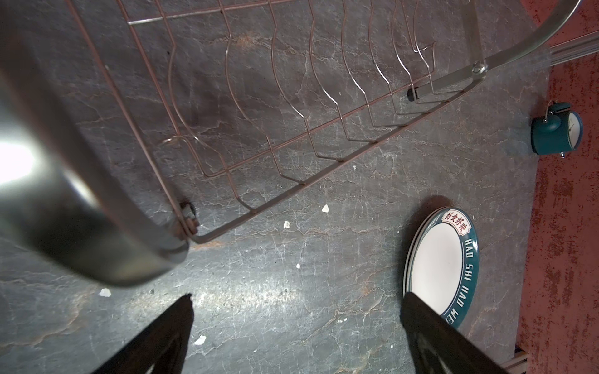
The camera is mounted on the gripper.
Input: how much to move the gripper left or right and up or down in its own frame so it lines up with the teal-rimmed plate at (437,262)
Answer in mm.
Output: right 216 millimeters, then down 152 millimeters
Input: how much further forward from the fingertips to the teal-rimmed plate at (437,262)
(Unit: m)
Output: about 0.172 meters
